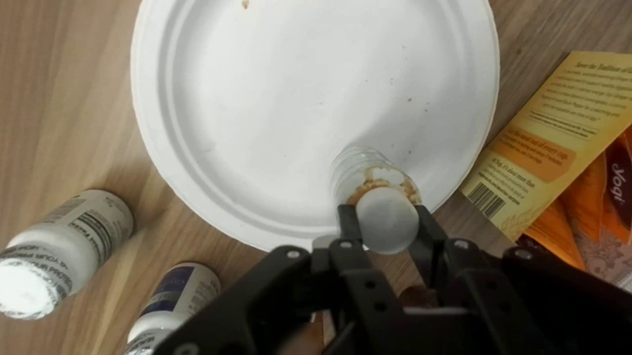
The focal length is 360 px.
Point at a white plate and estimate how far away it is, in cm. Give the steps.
Location: (296, 108)
Opposite edges: (139, 126), (490, 126)
Apparent span = 490 − 139 = 351 px
Physical span ≈ 21.6 cm
Depth = focal length × physical span / apparent span = 360 × 21.6 / 351 = 22.2 cm
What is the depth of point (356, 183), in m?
0.172
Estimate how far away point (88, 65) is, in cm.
22.9
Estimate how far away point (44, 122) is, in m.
0.241
